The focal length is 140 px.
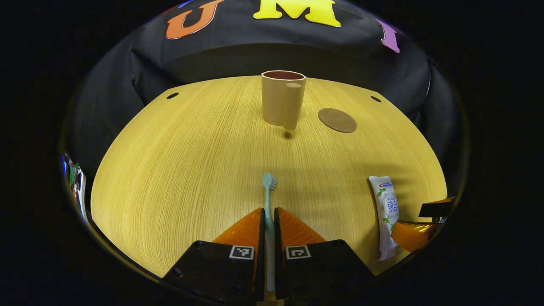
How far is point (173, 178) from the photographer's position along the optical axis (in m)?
0.161

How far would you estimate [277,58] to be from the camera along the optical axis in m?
0.374

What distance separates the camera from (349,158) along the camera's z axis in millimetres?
192

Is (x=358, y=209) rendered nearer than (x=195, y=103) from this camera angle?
Yes

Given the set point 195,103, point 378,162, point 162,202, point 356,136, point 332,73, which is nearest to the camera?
point 162,202

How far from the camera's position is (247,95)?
0.312 metres

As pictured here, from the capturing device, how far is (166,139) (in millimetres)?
211

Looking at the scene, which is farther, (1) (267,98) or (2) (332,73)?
(2) (332,73)

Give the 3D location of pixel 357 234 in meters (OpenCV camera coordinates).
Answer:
(0.109, 0.110, 0.117)

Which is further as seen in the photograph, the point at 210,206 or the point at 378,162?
the point at 378,162

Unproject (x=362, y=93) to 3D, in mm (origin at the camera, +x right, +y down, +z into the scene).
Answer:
(358, -281, 386)

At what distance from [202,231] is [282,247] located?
0.102 meters

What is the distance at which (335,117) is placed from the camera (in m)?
0.259

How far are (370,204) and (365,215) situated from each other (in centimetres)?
2.2

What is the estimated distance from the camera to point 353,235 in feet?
0.383

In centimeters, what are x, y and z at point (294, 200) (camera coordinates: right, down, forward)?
(2.9, 5.8, 15.1)

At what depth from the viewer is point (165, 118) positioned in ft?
0.848

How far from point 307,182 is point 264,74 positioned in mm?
207

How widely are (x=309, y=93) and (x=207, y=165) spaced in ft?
1.076

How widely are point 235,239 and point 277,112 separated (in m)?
0.202

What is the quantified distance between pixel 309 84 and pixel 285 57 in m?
0.157

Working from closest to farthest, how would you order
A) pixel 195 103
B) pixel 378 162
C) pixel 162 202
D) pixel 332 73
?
pixel 162 202
pixel 378 162
pixel 195 103
pixel 332 73

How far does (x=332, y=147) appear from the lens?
0.205 m
